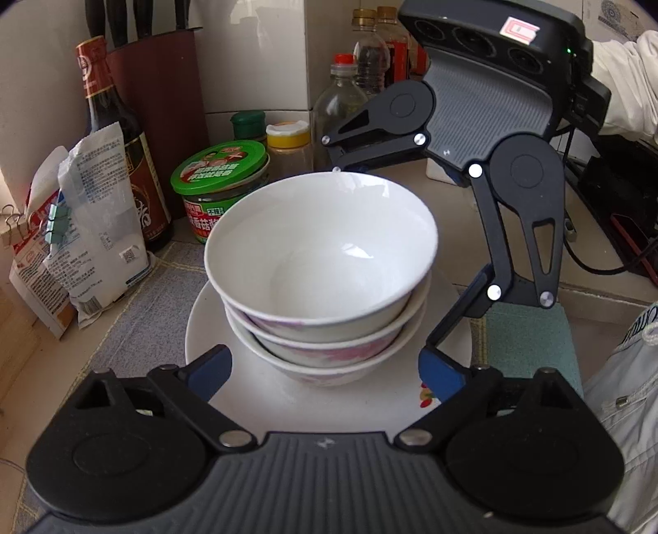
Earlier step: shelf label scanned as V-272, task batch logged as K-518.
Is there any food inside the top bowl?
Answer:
No, it's empty
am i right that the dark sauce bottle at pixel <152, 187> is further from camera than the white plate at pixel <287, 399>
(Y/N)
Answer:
Y
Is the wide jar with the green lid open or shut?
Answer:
Shut
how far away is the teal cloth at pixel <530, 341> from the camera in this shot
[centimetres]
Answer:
21.0 cm
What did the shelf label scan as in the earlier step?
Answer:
V-272
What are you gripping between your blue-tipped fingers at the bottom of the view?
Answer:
Nothing visible
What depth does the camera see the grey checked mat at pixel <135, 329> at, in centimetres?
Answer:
22.8 cm
